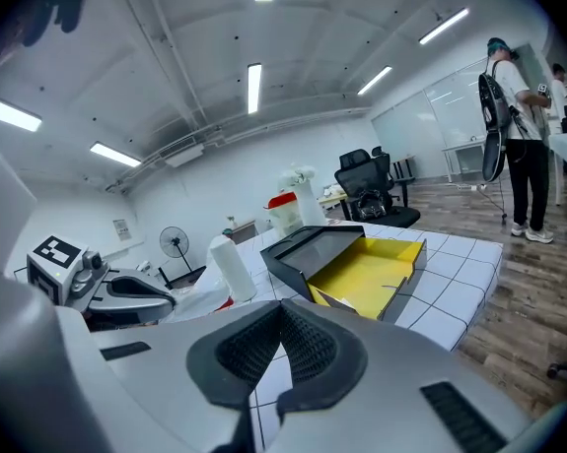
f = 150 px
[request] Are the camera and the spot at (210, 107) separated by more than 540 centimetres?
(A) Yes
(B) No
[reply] B
